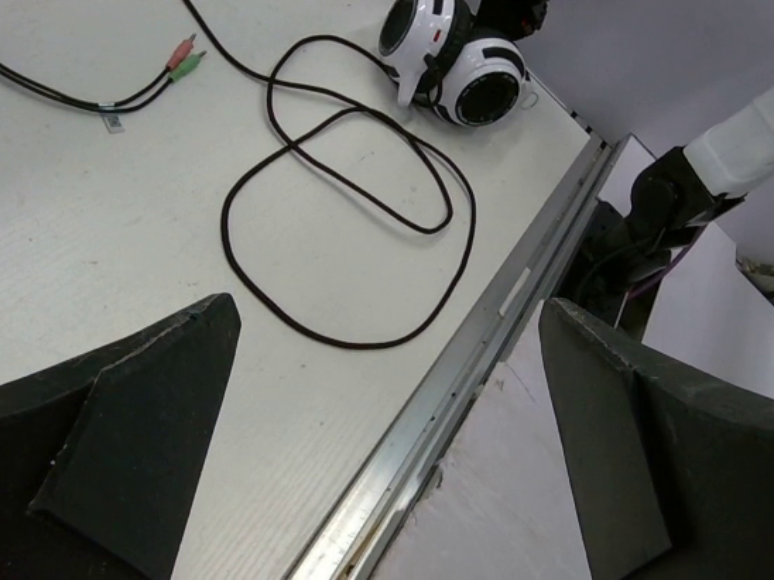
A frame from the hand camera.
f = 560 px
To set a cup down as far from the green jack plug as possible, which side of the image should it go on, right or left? right
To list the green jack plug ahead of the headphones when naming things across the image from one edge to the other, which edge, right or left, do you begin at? left
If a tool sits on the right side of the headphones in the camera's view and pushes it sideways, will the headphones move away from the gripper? no
